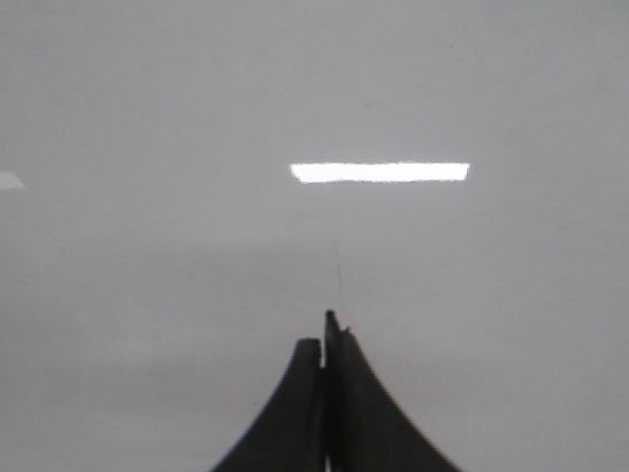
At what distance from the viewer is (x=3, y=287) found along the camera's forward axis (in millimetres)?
327

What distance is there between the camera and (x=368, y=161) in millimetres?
314

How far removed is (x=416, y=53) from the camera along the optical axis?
1.027ft

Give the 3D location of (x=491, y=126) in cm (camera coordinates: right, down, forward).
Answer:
(9.8, -6.1, 31.2)

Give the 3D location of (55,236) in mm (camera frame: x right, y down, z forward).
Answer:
(-147, 0, 322)

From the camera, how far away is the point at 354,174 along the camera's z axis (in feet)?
1.03

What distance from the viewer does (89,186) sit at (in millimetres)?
319

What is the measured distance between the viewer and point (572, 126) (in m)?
0.31

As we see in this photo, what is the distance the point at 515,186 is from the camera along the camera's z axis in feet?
1.02

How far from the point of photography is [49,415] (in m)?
0.33

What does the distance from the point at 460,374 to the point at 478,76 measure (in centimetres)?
16.6

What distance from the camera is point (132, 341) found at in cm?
32.1

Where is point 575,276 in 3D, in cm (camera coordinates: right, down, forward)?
(14.4, 2.2, 31.1)

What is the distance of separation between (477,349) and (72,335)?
0.23m

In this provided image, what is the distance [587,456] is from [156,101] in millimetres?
308

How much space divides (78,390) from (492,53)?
0.30m

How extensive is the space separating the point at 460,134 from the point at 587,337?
0.13 m

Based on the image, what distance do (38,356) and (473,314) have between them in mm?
248
